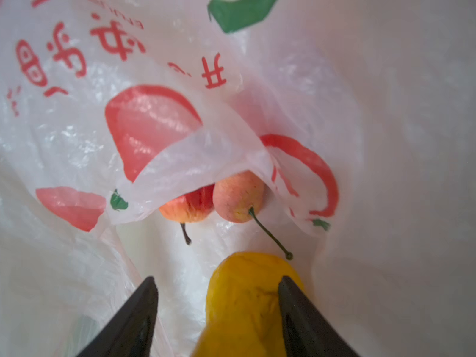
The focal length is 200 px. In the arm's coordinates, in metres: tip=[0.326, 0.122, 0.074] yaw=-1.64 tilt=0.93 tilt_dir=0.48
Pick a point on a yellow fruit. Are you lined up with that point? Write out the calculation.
Yellow fruit: pixel (244, 305)
Where the gripper would land, going straight down: (266, 269)
Gap right in the picture: about 0.010 m, after correcting for the viewing angle (in raw pixels, the point is left of the landing spot)
Gap up in the picture: about -0.008 m
Picture right, in the arm's axes = (cos(yaw), sin(yaw)) = (cos(-1.64), sin(-1.64)) = (-0.069, -0.998)
Picture up, in the arm's axes = (-sin(yaw), cos(yaw)) = (0.998, -0.069)
Move = gap right * picture right + gap up * picture up = 0.010 * (-0.069, -0.998) + (-0.008) * (0.998, -0.069) = (-0.009, -0.009) m
New position = tip + move = (0.326, 0.122) + (-0.009, -0.009) = (0.317, 0.113) m
Distance to move = sqrt((-0.009)^2 + (-0.009)^2) = 0.013 m
Lined up (within 0.02 m)? 0.013 < 0.02, so yes
